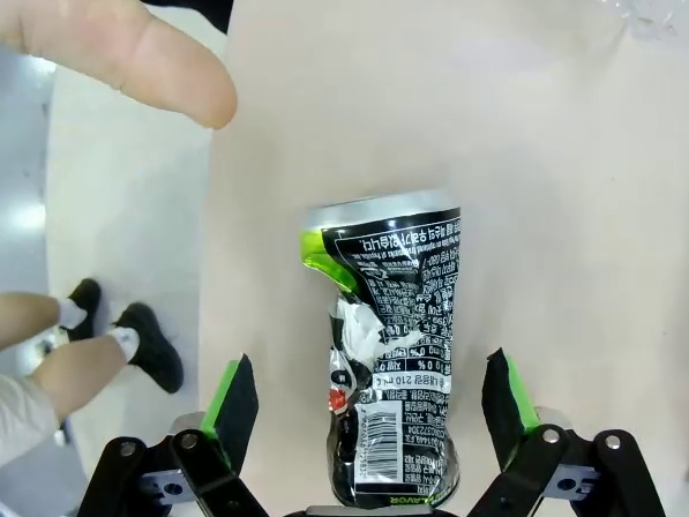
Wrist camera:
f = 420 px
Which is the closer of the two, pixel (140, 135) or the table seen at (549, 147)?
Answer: The table seen at (549, 147).
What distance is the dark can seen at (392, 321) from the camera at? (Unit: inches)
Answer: 4.8 in.
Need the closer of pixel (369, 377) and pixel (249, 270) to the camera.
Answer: Pixel (369, 377).
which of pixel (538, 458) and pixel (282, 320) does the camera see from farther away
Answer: Pixel (282, 320).
